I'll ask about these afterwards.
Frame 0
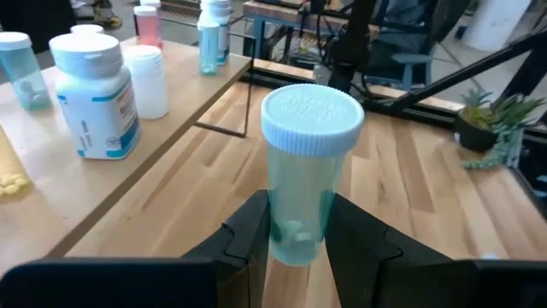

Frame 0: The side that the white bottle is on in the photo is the left.
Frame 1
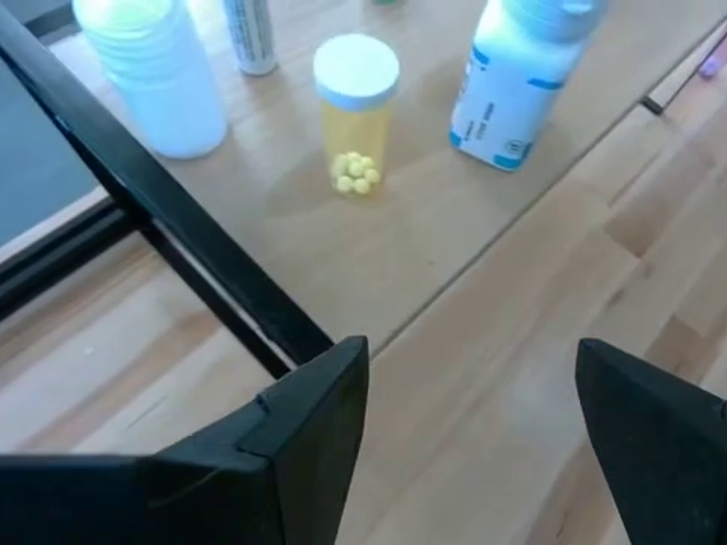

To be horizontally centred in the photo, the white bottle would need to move left.
